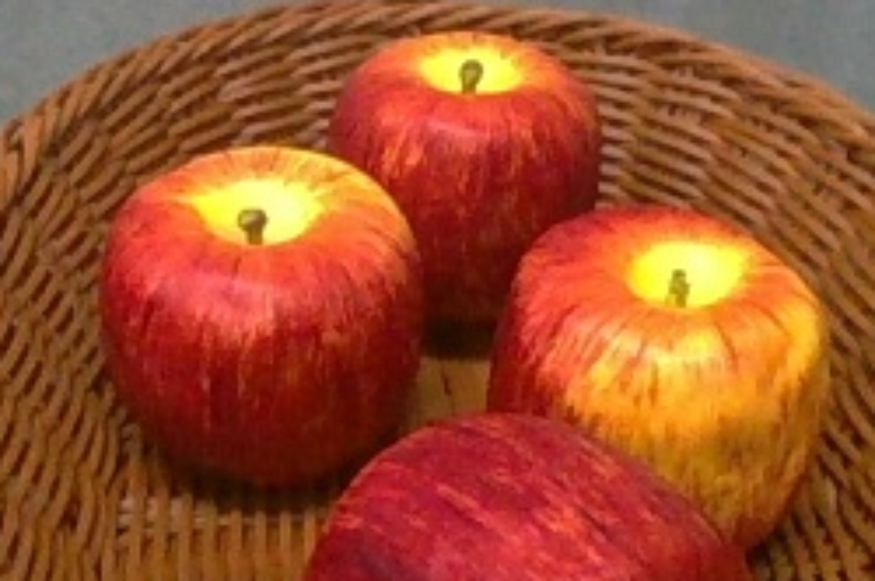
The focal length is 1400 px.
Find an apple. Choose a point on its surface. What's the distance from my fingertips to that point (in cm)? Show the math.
Where the fingertips would meet: pixel (462, 511), depth ~ 10.2 cm
Apple: pixel (257, 274), depth ~ 27.9 cm
Forward = object depth - fingertip depth = 27.9 - 10.2 = 17.7 cm
Right of the fingertips ~ -2.5 cm
Down from the fingertips ~ -1.0 cm
Distance = sqrt(forward**2 + right**2 + down**2) = sqrt(17.7**2 + (-2.5)**2 + (-1.0)**2) = 17.9 cm
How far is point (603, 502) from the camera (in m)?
0.211
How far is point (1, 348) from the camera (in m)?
0.296
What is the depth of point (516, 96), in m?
0.334
